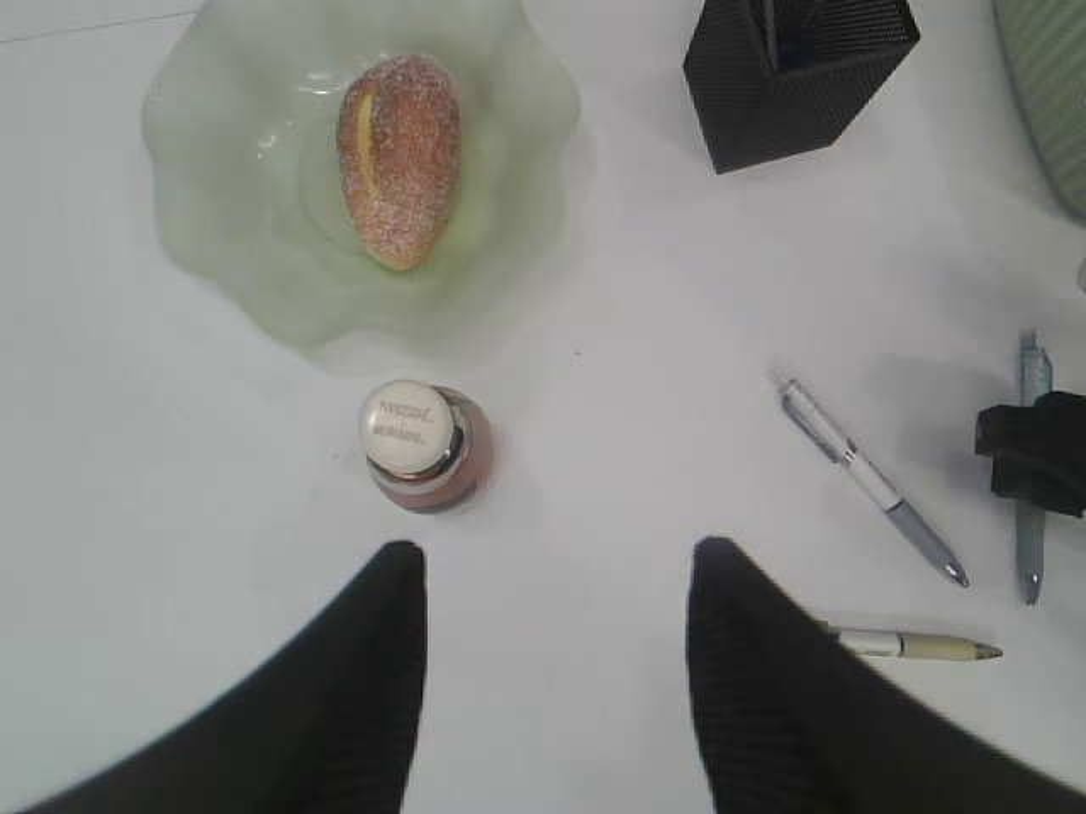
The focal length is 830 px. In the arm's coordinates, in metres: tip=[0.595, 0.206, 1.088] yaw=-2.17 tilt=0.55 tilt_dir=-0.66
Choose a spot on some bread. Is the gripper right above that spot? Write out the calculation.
Bread: pixel (397, 134)
Going straight down, the gripper lands at: (527, 547)
Offset right in the picture: about -0.066 m
Offset up in the picture: about 0.201 m
Picture right, in the arm's axes = (cos(yaw), sin(yaw)) = (cos(-2.17), sin(-2.17)) = (-0.564, -0.826)
Picture up, in the arm's axes = (-sin(yaw), cos(yaw)) = (0.826, -0.564)
Move = offset right * picture right + offset up * picture up = -0.066 * (-0.564, -0.826) + 0.201 * (0.826, -0.564) = (0.203, -0.059) m
Goal = tip + move = (0.595, 0.206) + (0.203, -0.059) = (0.798, 0.147) m
Distance to move = sqrt(0.203^2 + (-0.059)^2) = 0.211 m
Lined up (within 0.02 m)? 0.211 >= 0.02, so no
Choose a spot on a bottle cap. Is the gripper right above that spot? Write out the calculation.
Bottle cap: pixel (404, 423)
Going straight down, the gripper lands at: (527, 547)
Offset right in the picture: about -0.045 m
Offset up in the picture: about 0.046 m
Picture right, in the arm's axes = (cos(yaw), sin(yaw)) = (cos(-2.17), sin(-2.17)) = (-0.564, -0.826)
Picture up, in the arm's axes = (-sin(yaw), cos(yaw)) = (0.826, -0.564)
Move = offset right * picture right + offset up * picture up = -0.045 * (-0.564, -0.826) + 0.046 * (0.826, -0.564) = (0.063, 0.011) m
Goal = tip + move = (0.595, 0.206) + (0.063, 0.011) = (0.658, 0.217) m
Distance to move = sqrt(0.063^2 + 0.011^2) = 0.064 m
Lined up (within 0.02 m)? 0.064 >= 0.02, so no
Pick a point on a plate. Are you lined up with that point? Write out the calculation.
Plate: pixel (243, 100)
Going straight down, the gripper lands at: (527, 547)
Offset right in the picture: about -0.157 m
Offset up in the picture: about 0.239 m
Picture right, in the arm's axes = (cos(yaw), sin(yaw)) = (cos(-2.17), sin(-2.17)) = (-0.564, -0.826)
Picture up, in the arm's axes = (-sin(yaw), cos(yaw)) = (0.826, -0.564)
Move = offset right * picture right + offset up * picture up = -0.157 * (-0.564, -0.826) + 0.239 * (0.826, -0.564) = (0.286, -0.005) m
Goal = tip + move = (0.595, 0.206) + (0.286, -0.005) = (0.881, 0.201) m
Distance to move = sqrt(0.286^2 + (-0.005)^2) = 0.286 m
Lined up (within 0.02 m)? 0.286 >= 0.02, so no
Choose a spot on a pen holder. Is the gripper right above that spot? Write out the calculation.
Pen holder: pixel (752, 102)
Going straight down, the gripper lands at: (527, 547)
Offset right in the picture: about 0.106 m
Offset up in the picture: about 0.215 m
Picture right, in the arm's axes = (cos(yaw), sin(yaw)) = (cos(-2.17), sin(-2.17)) = (-0.564, -0.826)
Picture up, in the arm's axes = (-sin(yaw), cos(yaw)) = (0.826, -0.564)
Move = offset right * picture right + offset up * picture up = 0.106 * (-0.564, -0.826) + 0.215 * (0.826, -0.564) = (0.118, -0.209) m
Goal = tip + move = (0.595, 0.206) + (0.118, -0.209) = (0.713, -0.003) m
Distance to move = sqrt(0.118^2 + (-0.209)^2) = 0.240 m
Lined up (within 0.02 m)? 0.240 >= 0.02, so no
